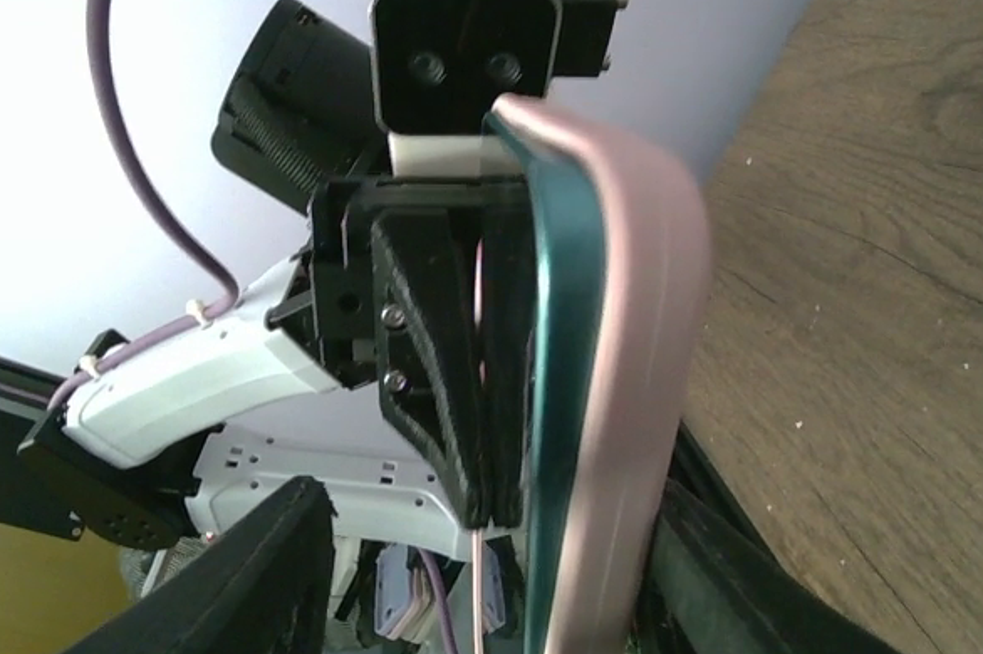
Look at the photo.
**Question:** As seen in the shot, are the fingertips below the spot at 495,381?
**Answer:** yes

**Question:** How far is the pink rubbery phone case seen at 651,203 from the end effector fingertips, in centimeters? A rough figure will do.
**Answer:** 5 cm

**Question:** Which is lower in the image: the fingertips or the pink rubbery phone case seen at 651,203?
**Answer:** the fingertips

